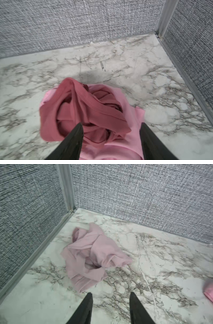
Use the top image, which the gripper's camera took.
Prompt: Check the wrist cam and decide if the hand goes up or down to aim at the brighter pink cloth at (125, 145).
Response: down

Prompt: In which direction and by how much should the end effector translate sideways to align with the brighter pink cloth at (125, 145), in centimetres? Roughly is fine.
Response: 3 to the right

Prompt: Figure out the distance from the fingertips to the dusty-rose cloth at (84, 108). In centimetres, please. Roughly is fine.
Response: 11

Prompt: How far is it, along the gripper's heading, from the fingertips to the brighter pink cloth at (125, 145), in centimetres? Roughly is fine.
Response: 5

